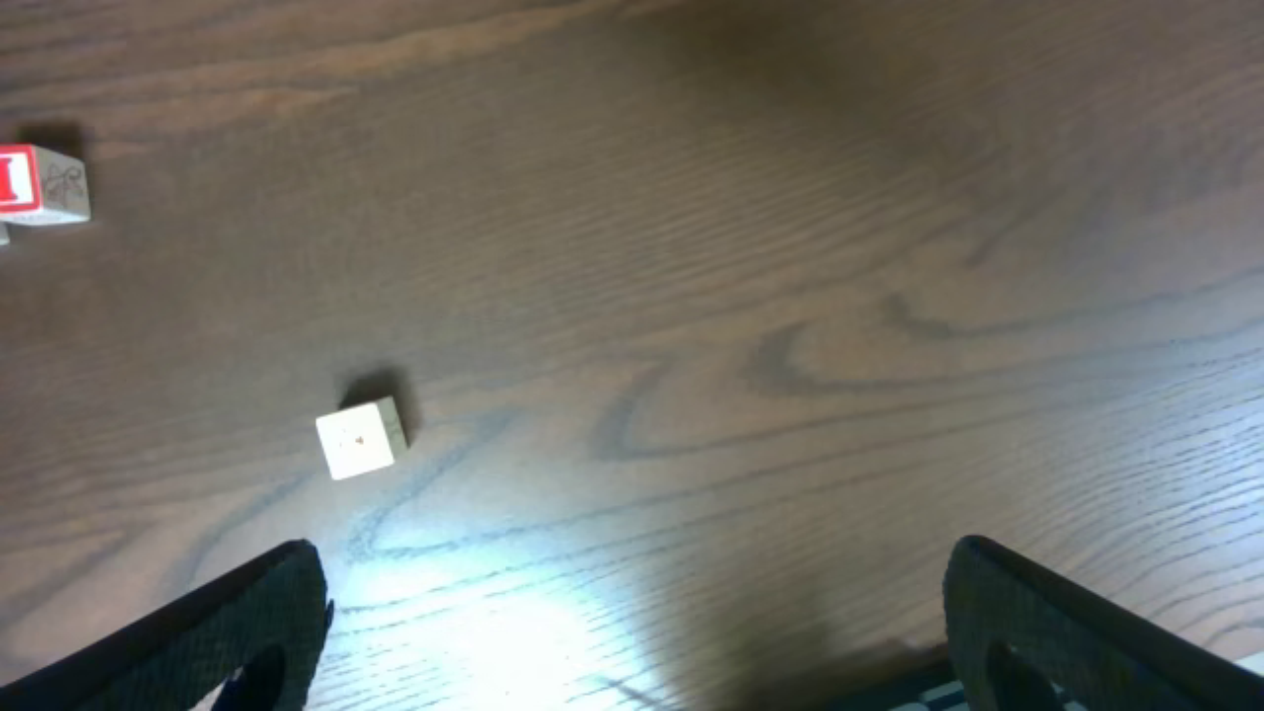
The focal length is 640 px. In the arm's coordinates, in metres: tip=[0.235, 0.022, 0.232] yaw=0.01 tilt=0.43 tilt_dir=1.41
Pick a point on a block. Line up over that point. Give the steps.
Block: pixel (362, 431)
Spot straight below the gripper: (593, 416)
Gap right in the picture: about -0.108 m
Gap up in the picture: about -0.004 m
Picture right, in the arm's axes = (cos(yaw), sin(yaw)) = (cos(0.01), sin(0.01)) = (1.000, 0.010)
Picture up, in the arm's axes = (-sin(yaw), cos(yaw)) = (-0.010, 1.000)
Move = gap right * picture right + gap up * picture up = -0.108 * (1.000, 0.010) + (-0.004) * (-0.010, 1.000) = (-0.108, -0.005) m
Goal = tip + move = (0.235, 0.022) + (-0.108, -0.005) = (0.127, 0.017) m
Distance to move = sqrt((-0.108)^2 + (-0.005)^2) = 0.108 m
Lined up to begin with (within 0.02 m)? 0.108 >= 0.02, so no
